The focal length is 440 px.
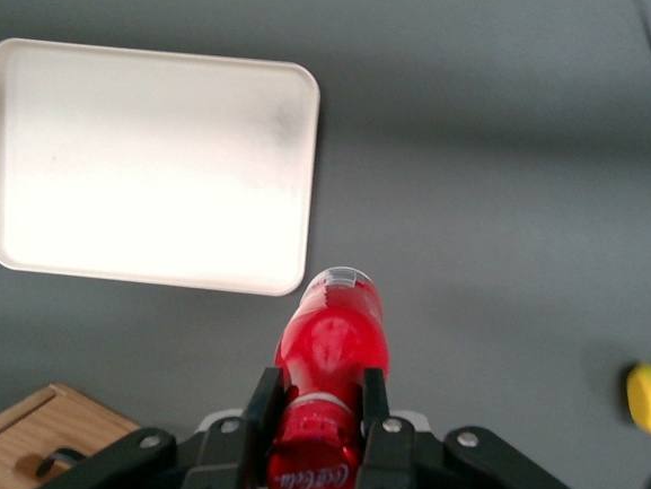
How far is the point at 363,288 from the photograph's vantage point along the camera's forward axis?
22.5 centimetres

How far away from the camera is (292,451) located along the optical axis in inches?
4.63

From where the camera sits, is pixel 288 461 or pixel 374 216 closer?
pixel 288 461

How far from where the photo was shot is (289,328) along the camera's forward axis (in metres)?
0.177

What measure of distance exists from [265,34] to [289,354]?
0.443 meters

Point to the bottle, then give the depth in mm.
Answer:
(327, 356), 156 mm

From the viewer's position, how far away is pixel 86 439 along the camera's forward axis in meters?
0.505

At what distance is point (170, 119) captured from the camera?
0.513m

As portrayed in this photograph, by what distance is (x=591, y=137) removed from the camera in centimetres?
49.8

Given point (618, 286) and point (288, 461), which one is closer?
point (288, 461)

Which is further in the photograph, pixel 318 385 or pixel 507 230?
pixel 507 230

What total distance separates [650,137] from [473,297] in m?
0.283

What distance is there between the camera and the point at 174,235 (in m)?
0.526

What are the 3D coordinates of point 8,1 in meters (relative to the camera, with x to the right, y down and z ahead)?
(-0.361, -0.277, 0.508)

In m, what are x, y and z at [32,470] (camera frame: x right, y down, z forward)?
(-0.300, 0.231, 0.455)

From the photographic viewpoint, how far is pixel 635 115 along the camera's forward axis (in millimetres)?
494

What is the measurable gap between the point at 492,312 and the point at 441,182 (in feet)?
0.559

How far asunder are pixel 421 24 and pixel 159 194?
1.194 feet
